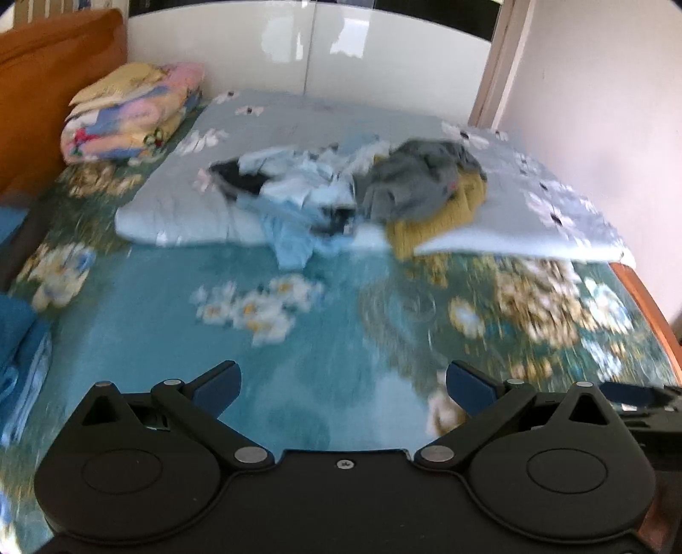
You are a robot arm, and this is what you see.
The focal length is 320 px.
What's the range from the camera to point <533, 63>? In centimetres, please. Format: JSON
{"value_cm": 213.2}

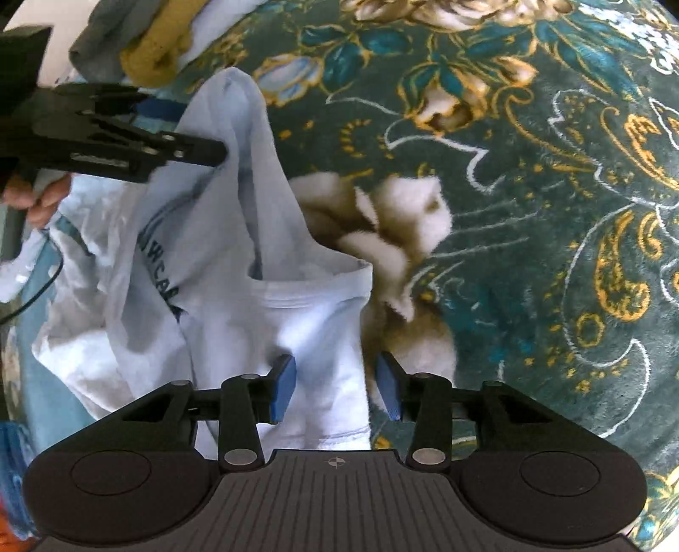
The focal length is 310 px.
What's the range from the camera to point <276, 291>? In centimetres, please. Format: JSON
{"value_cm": 13.7}

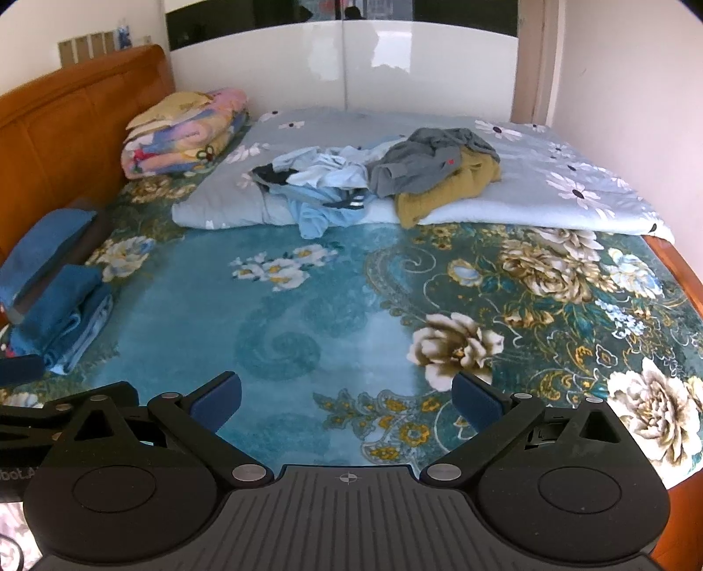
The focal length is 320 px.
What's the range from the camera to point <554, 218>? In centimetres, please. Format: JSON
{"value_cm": 72.9}

